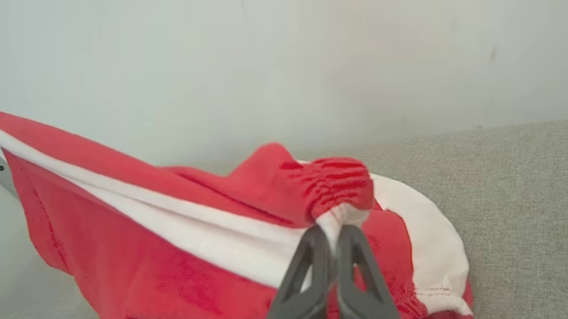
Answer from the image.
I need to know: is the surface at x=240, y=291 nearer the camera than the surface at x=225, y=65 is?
Yes
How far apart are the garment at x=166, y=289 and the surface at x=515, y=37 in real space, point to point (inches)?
15.4
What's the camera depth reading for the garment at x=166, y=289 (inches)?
5.3
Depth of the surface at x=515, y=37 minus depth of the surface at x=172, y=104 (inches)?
-11.7
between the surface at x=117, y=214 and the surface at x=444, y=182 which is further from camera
surface at x=444, y=182
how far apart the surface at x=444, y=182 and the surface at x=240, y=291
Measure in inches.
7.6
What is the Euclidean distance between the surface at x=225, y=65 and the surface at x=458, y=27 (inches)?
11.9
